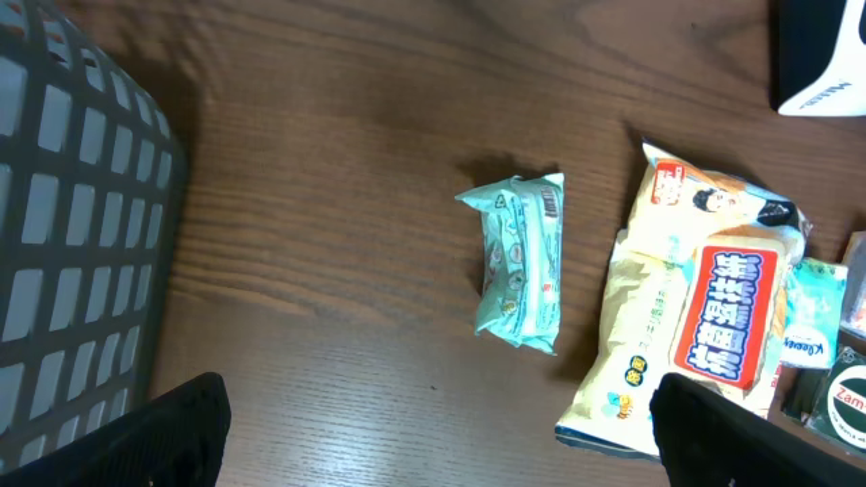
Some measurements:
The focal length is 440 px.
the small teal pack at (518, 203) L/R:
right
axial distance tip to the small teal pack at (518, 203):
19.2 cm
